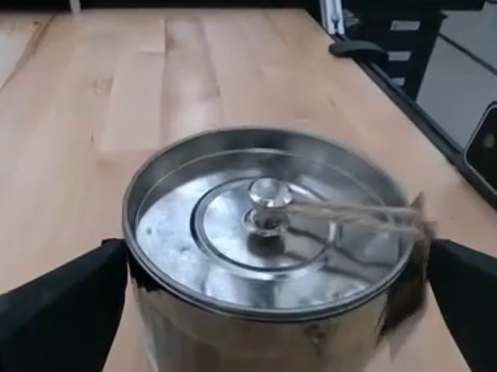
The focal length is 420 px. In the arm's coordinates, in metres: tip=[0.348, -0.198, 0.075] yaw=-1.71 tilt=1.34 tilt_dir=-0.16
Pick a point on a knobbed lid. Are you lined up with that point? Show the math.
Knobbed lid: pixel (268, 200)
Going straight down, the gripper lands at: (284, 262)
Error right in the picture ~ -0.006 m
Error up in the picture ~ 0.003 m
Picture right, in the arm's axes = (cos(yaw), sin(yaw)) = (cos(-1.71), sin(-1.71)) = (-0.139, -0.990)
Picture up, in the arm's axes = (-sin(yaw), cos(yaw)) = (0.990, -0.139)
Move = error right * picture right + error up * picture up = -0.006 * (-0.139, -0.990) + 0.003 * (0.990, -0.139) = (0.004, 0.006) m
Goal = tip + move = (0.348, -0.198) + (0.004, 0.006) = (0.352, -0.192) m
Length of the move = sqrt(0.004**2 + 0.006**2) = 0.007 m
Lined up (within 0.02 m)? 0.007 < 0.02, so yes
